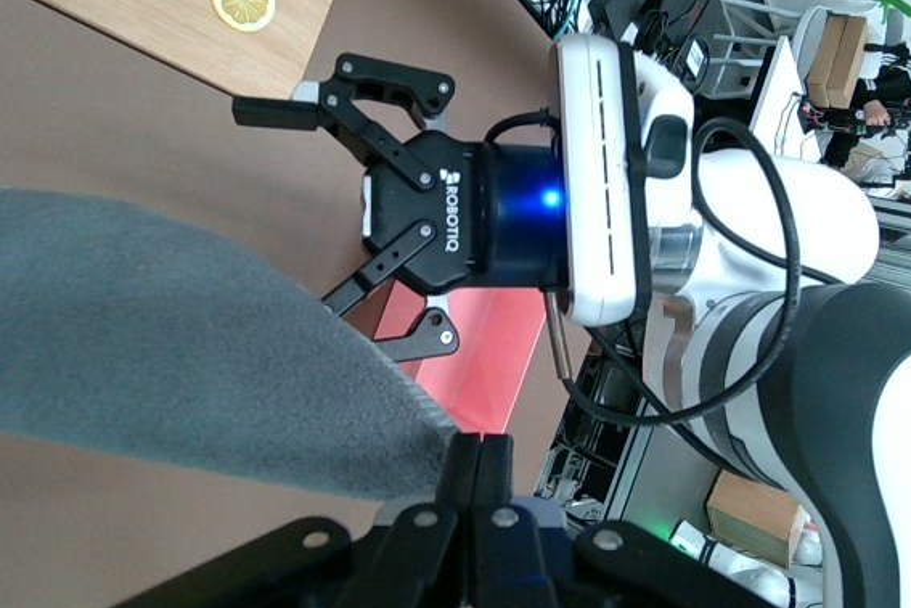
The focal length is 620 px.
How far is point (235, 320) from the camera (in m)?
0.180
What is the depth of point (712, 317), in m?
0.334
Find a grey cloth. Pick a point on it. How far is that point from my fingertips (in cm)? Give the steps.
Where the fingertips would meet: at (480, 471), depth: about 16.4 cm
Grey cloth: at (155, 341), depth: about 17.6 cm
Ahead = object depth - fingertip depth = 17.6 - 16.4 = 1.2 cm
Right of the fingertips: about -9.3 cm
Down from the fingertips: about -3.2 cm
Total distance = sqrt(ahead^2 + right^2 + down^2) = sqrt(1.2^2 + (-9.3)^2 + (-3.2)^2) = 9.9 cm
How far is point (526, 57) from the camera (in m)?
0.928
